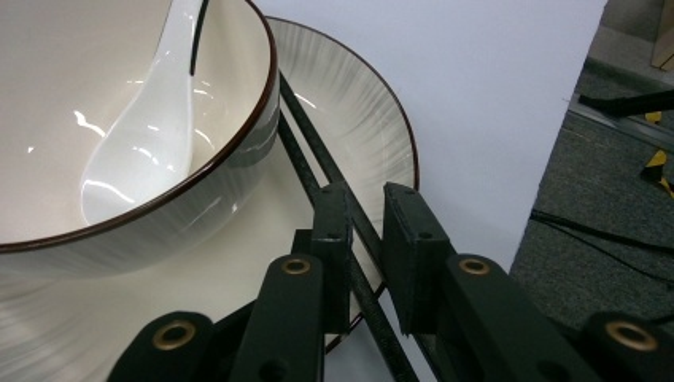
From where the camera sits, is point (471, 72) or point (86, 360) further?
point (471, 72)

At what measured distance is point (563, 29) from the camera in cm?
22.3

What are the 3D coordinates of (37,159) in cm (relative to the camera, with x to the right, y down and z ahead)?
(-11.0, -1.1, 12.6)

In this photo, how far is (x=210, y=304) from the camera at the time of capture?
131 mm

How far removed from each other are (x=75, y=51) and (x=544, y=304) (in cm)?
88.5

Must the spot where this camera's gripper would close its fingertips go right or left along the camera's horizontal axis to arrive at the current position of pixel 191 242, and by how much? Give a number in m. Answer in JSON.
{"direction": "left", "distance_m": 0.052}

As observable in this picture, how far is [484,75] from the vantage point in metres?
0.200

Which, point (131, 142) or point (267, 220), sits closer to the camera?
point (131, 142)

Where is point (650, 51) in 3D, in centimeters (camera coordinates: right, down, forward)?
(106.9, -47.2, 116.9)

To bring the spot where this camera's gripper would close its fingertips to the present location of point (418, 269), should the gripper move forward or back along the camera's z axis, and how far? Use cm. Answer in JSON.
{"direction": "back", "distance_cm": 3.8}

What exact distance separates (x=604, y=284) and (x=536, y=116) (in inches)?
31.98

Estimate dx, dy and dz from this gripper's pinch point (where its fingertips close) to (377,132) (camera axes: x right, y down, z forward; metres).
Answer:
(0.010, -0.032, 0.042)

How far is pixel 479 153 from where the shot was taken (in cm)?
17.4

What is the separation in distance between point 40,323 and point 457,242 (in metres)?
0.158

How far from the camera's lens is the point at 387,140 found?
15.0cm

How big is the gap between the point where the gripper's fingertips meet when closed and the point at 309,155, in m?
0.057

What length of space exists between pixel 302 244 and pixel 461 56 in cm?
17.7

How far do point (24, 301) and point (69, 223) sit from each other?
0.030m

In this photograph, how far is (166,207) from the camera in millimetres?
79

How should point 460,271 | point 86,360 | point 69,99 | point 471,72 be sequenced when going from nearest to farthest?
point 460,271
point 86,360
point 69,99
point 471,72

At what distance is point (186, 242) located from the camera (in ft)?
0.333

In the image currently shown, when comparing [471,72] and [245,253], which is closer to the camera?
[245,253]

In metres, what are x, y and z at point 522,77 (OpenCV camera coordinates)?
(0.109, -0.066, 0.201)

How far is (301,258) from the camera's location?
0.071 metres

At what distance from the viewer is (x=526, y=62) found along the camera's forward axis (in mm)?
207

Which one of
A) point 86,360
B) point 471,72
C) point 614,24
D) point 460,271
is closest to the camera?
point 460,271

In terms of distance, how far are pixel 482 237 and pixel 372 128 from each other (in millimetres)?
68
